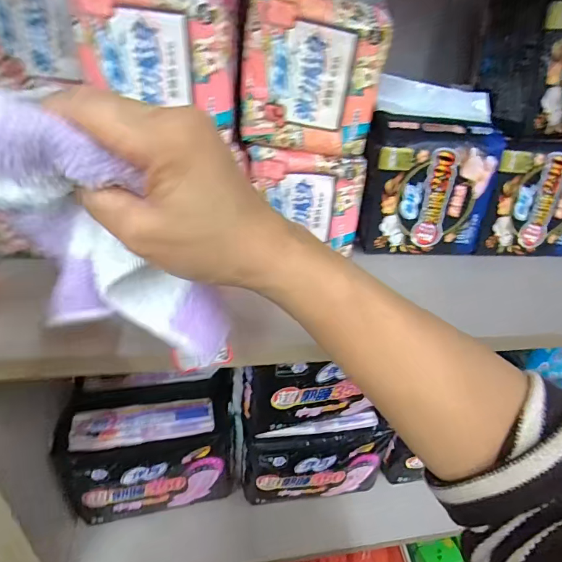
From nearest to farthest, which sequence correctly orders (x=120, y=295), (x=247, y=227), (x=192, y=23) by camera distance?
(x=247, y=227), (x=120, y=295), (x=192, y=23)

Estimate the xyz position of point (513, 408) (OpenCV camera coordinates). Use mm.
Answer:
(122, 67, 211)

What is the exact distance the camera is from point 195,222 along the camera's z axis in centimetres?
19.3

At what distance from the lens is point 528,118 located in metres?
0.37

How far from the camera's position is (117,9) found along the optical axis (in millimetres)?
285

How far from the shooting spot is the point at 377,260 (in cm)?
68.0

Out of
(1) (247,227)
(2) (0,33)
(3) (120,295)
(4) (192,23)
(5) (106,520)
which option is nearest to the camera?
(1) (247,227)

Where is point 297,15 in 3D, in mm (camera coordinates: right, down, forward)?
(12, -169, 294)

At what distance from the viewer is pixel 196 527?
0.51 m

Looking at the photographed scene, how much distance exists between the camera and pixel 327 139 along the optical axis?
338mm

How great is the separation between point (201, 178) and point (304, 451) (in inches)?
14.17

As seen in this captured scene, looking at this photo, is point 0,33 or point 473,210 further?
point 473,210

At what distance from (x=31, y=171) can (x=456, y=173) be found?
31.3cm

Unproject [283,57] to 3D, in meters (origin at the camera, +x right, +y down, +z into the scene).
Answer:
(0.003, -0.149, 0.307)

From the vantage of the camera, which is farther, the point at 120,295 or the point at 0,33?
the point at 0,33

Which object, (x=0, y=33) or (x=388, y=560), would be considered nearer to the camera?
(x=0, y=33)

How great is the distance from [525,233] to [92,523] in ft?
1.83

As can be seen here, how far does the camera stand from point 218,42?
29.3cm

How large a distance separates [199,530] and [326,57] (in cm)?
50.7

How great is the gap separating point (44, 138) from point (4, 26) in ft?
0.71

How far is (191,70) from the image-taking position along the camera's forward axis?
0.30m

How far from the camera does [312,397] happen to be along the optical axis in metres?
0.43
